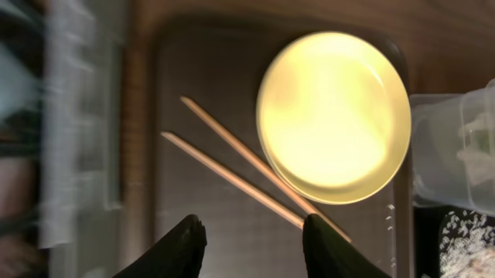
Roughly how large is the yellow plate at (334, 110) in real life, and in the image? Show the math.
Real size ≈ 18.6 cm
Opposite edges: (333, 32), (333, 203)
Size in pixels = 203 - 32 = 171 px
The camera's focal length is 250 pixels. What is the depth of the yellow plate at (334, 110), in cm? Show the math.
Depth = focal length * real size / size in pixels = 250 * 18.6 / 171 = 27.2 cm
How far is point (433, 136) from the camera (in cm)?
31.0
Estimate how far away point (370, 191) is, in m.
0.271
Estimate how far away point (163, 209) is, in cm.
24.0
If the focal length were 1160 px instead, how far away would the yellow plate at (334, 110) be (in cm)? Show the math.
Depth = focal length * real size / size in pixels = 1160 * 18.6 / 171 = 126.2 cm
